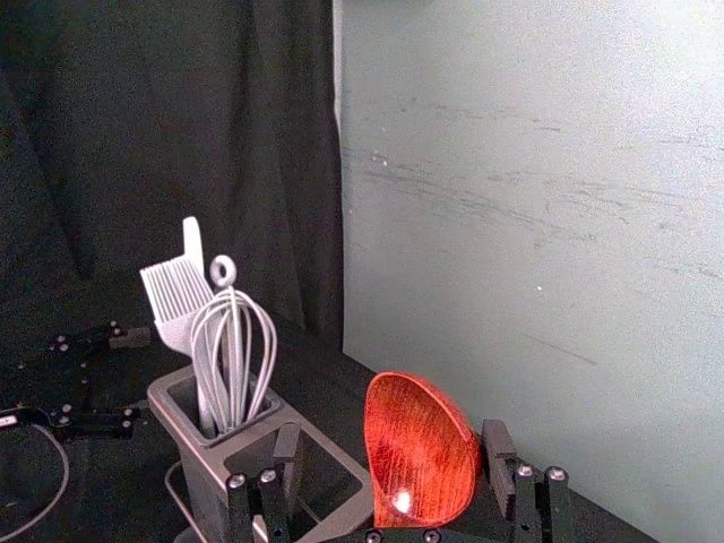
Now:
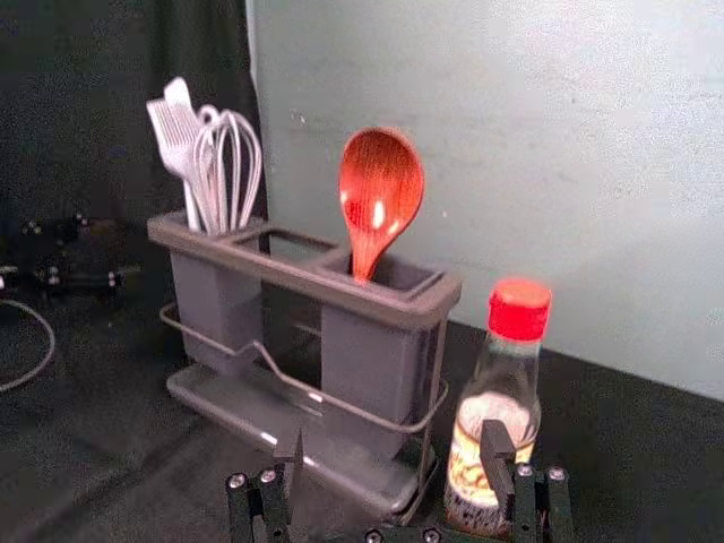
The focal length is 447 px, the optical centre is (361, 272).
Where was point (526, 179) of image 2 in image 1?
[649, 264]
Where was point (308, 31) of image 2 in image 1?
[396, 68]
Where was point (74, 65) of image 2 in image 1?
[154, 112]
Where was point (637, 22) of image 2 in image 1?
out of view
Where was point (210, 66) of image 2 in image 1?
[291, 104]
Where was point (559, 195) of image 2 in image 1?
[694, 290]
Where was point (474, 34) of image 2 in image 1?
[597, 84]
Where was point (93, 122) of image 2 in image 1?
[170, 167]
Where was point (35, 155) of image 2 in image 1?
[115, 201]
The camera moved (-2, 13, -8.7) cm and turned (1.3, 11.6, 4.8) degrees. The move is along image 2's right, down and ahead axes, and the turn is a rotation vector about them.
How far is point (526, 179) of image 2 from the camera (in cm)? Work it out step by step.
Match in image 1: (649, 264)
Lens distortion: small
Without the rotation = (649, 264) rotated by (-1.3, -11.6, -4.8) degrees = (533, 256)
Shift in y = 256 - 179 = 77 px
Pixels from centre = 256 - 272 = -16 px
Depth = (focal length * move down - pixels from centre * move ahead) / shift = (447 * 13 - (-16) * (-8.7)) / 77 = (5811 - 139.2) / 77 = 5671.8 / 77 = 73.7 cm
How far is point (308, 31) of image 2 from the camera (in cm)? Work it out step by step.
Match in image 1: (396, 68)
Lens distortion: small
Without the rotation = (396, 68) rotated by (-1.3, -11.6, -4.8) degrees = (289, 80)
Shift in y = 80 - 31 = 49 px
Pixels from centre = 80 - 272 = -192 px
Depth = (focal length * move down - pixels from centre * move ahead) / shift = (447 * 13 - (-192) * (-8.7)) / 49 = (5811 - 1670.4) / 49 = 4140.6 / 49 = 84.5 cm
